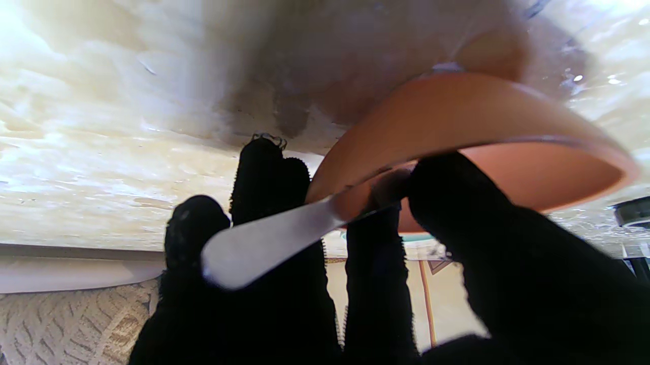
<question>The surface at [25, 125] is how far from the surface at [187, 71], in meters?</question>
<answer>0.086m</answer>
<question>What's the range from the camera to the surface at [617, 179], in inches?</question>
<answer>3.1in</answer>
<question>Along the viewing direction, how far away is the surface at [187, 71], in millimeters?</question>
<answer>89mm</answer>
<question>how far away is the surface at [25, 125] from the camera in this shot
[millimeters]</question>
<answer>115mm</answer>
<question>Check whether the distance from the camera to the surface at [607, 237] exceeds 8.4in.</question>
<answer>Yes</answer>
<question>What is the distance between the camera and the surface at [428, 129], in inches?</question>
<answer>2.5in</answer>
